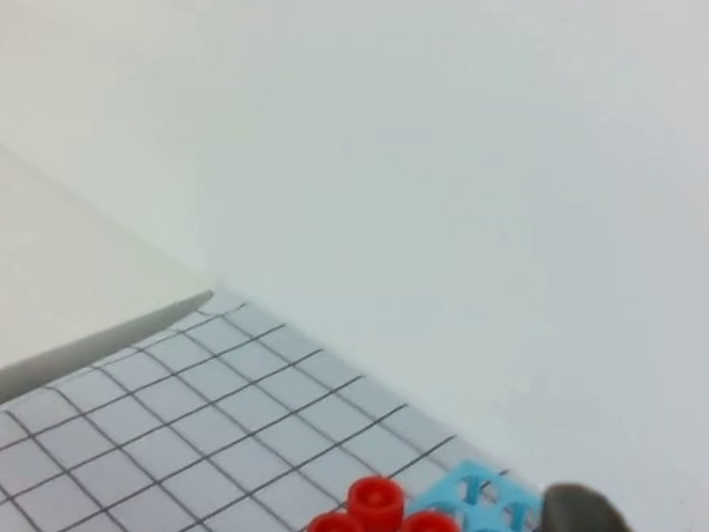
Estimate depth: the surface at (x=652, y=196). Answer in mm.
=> approx. 521 mm
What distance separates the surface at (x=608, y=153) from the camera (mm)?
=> approx. 531 mm
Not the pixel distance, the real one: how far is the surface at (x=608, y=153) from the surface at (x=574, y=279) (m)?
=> approx. 0.080 m
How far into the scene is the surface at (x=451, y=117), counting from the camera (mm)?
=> approx. 600 mm
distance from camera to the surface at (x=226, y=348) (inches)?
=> approx. 30.2 in
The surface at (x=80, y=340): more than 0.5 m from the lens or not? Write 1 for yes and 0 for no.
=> 1
